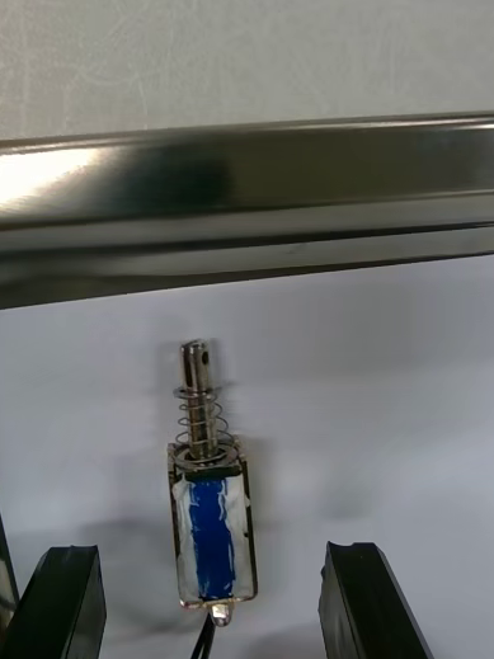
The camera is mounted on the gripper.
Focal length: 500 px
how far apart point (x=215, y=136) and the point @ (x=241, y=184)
0.3 in
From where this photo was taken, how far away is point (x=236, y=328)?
4.0 in
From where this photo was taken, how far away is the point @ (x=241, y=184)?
2.7 in
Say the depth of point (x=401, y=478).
4.6 in
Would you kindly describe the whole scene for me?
A small component with a blue and white body and a spring around its shaft lies on a plain, pale surface. A shiny metallic edge runs across the upper part of the view, with a scuffed greyish surface beyond it. Two dark gripper fingers reach in from the bottom of the picture.
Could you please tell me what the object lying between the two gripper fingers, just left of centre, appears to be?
A small solenoid with a plunger.
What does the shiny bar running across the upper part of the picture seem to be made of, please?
It seems to be made of polished metal.
